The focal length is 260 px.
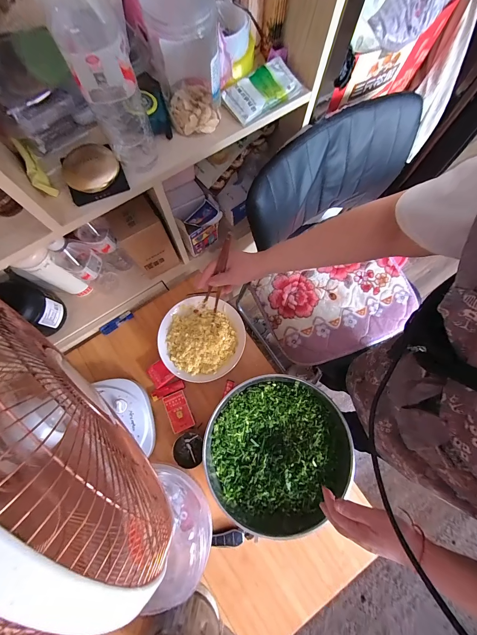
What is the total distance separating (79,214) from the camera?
0.38 m

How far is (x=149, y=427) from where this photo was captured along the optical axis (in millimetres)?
598

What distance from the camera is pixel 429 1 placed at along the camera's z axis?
0.47 meters

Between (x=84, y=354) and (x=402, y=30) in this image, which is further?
(x=84, y=354)

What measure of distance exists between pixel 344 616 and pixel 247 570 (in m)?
0.91

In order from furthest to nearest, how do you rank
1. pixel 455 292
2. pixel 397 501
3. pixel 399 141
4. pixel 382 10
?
pixel 397 501 > pixel 399 141 > pixel 382 10 > pixel 455 292

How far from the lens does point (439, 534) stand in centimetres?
110.8

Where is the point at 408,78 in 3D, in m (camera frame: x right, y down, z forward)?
(0.415, -0.584, 0.632)

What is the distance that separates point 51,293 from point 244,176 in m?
0.56

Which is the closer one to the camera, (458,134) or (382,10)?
(382,10)

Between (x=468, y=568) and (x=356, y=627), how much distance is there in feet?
3.95

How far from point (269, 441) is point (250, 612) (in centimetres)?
34.6

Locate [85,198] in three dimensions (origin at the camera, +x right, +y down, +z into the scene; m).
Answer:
(-0.223, -0.173, 0.377)

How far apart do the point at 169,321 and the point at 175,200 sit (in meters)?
0.29

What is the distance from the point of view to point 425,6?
0.47m

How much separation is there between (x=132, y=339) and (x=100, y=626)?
0.55 metres

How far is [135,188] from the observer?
15.61 inches

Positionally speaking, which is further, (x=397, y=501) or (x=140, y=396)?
(x=397, y=501)

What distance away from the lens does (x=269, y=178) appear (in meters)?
0.49

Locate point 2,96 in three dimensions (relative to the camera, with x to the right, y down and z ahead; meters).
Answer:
(-0.284, -0.267, 0.312)

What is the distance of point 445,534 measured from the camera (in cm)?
110.3

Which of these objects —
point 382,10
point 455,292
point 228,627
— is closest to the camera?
point 455,292

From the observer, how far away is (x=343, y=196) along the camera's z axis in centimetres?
69.1
